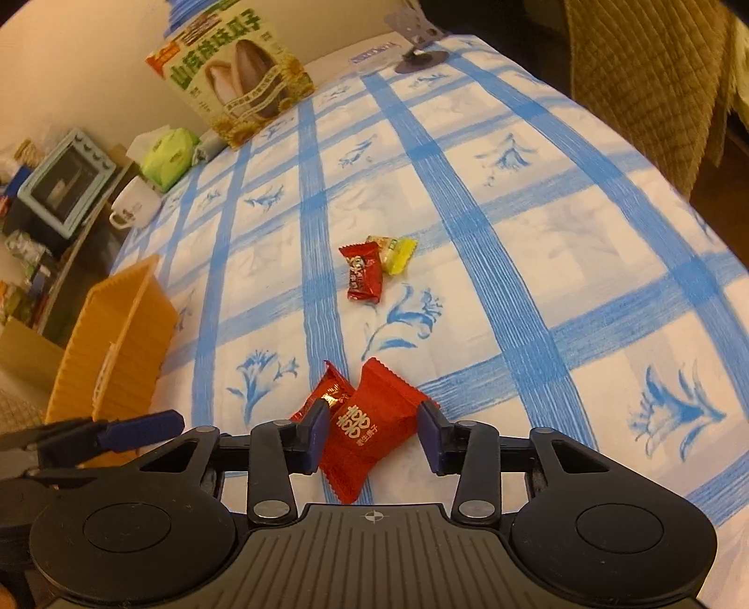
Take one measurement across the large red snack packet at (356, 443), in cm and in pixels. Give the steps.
Real size ≈ 6.6 cm
Edge pixels: (328, 483), (403, 379)
Size in the image = √((403 - 328)² + (483 - 379)²) = 128 px
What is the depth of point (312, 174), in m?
0.35
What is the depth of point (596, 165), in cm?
20.7
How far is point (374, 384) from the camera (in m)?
0.18
